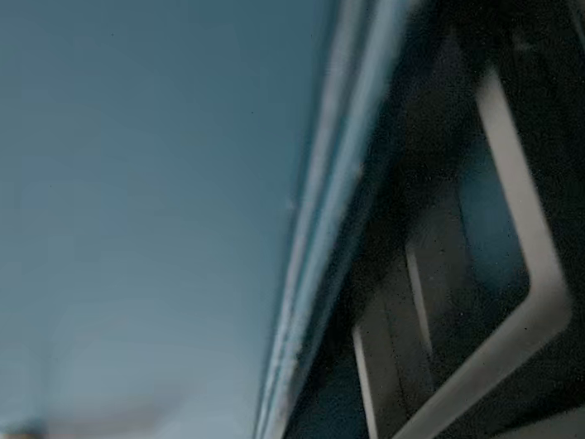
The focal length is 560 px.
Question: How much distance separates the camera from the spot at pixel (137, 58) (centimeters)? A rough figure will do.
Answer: 4 cm

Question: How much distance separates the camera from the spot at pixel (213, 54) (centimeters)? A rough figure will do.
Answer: 4 cm

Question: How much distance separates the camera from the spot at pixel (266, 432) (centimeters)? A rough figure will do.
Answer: 12 cm

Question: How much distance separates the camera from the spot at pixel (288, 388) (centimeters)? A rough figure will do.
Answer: 10 cm

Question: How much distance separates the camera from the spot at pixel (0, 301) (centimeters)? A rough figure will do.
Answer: 6 cm

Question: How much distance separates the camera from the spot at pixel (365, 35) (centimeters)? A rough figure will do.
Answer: 4 cm

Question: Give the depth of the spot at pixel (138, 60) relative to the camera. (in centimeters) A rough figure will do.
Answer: 4 cm

